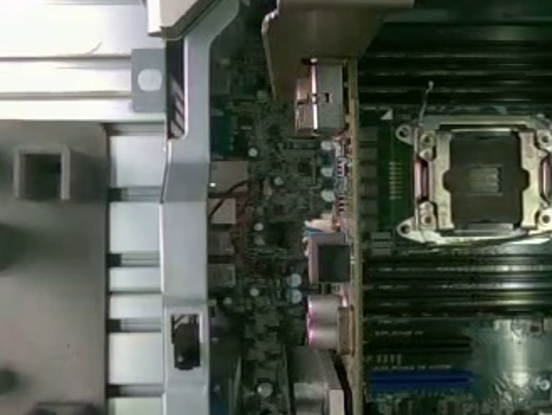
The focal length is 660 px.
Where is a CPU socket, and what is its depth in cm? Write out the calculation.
Location: (484, 182)
Endpoints: (483, 116), (483, 242)
Span in pixels = 242 − 116 = 126 px
True span ≈ 7.4 cm
Depth = focal length × true span / span in pixels = 660 × 7.4 / 126 = 38.8 cm
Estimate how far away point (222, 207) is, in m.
0.356
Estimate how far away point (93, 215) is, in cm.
39.7
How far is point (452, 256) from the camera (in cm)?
38.7
